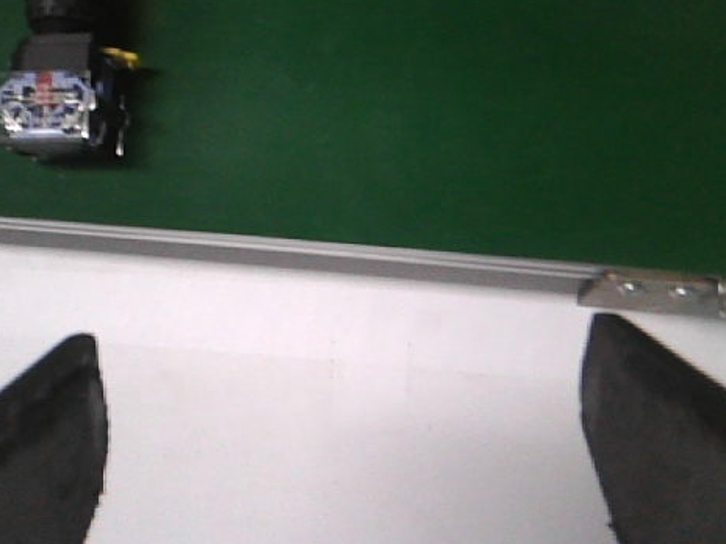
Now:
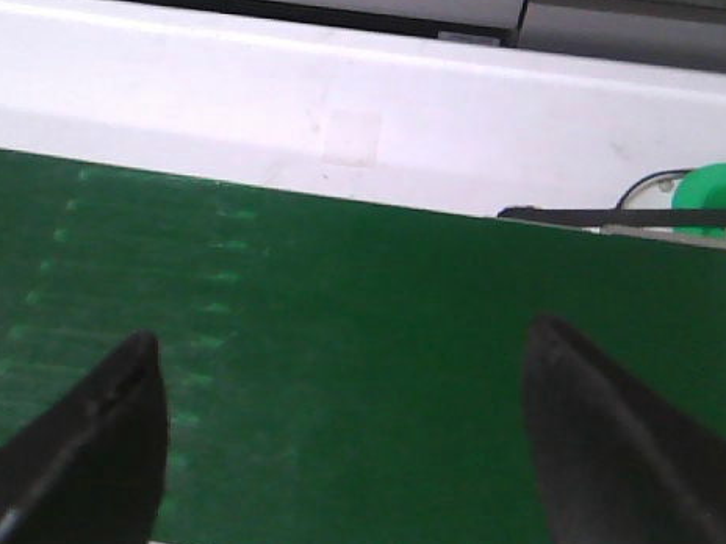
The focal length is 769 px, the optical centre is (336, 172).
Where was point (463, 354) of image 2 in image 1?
[544, 14]
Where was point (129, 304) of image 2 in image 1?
[184, 6]
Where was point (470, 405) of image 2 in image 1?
[553, 66]
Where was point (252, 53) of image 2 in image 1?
out of view
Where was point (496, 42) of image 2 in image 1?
out of view
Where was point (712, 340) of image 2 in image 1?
out of view
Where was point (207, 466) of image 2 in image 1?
[289, 152]
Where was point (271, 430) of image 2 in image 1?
[347, 113]
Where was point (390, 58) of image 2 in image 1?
out of view
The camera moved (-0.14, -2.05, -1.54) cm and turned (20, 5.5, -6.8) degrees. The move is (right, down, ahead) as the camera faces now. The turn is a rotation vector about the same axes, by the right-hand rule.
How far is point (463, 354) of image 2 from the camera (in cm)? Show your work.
Same point in image 1: (544, 14)
Lens distortion: small
With the camera's turn undone = (544, 14) rotated by (-20, -5.5, 6.8) degrees = (466, 306)
Shift in y = 306 - 354 = -48 px
Pixels from centre = 306 - 172 = 134 px
Depth = (focal length * move down - pixels from centre * move ahead) / shift = (769 * (-2.05) - 134 * (-1.54)) / (-48) = (-1576.45 - (-206.36)) / (-48) = -1370.09 / (-48) = 28.5 cm
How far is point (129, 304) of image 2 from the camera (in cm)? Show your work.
Same point in image 1: (184, 6)
Lens distortion: small
With the camera's turn undone = (184, 6) rotated by (-20, -5.5, 6.8) degrees = (113, 255)
Shift in y = 255 - 304 = -49 px
Pixels from centre = 255 - 172 = 83 px
Depth = (focal length * move down - pixels from centre * move ahead) / shift = (769 * (-2.05) - 83 * (-1.54)) / (-49) = (-1576.45 - (-127.82)) / (-49) = -1448.63 / (-49) = 29.6 cm
